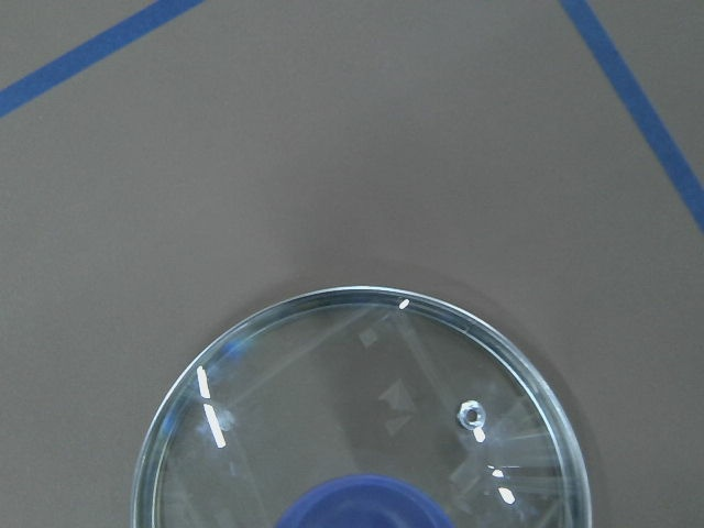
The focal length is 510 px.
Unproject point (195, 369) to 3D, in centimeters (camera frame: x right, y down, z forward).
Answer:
(-6.4, 4.2, 20.9)

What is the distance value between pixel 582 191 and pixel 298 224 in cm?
12.0

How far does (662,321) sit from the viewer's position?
212 mm

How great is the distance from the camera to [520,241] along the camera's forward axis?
213mm

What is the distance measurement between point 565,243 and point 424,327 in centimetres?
6.9

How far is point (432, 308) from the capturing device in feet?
0.690

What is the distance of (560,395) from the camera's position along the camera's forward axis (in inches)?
8.28

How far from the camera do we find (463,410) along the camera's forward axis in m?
0.208

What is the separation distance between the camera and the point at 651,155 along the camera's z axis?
21.5cm

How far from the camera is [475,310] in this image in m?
0.211

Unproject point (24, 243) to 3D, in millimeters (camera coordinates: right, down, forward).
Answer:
(-136, -9, 211)

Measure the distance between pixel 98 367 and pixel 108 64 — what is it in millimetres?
127

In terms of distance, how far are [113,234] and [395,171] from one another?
120 millimetres

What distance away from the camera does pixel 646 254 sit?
0.700ft

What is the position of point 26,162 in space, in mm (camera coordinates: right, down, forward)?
(-135, -43, 212)

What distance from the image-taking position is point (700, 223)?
8.43 inches

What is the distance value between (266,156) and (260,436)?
0.115 metres

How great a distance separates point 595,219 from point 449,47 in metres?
0.095
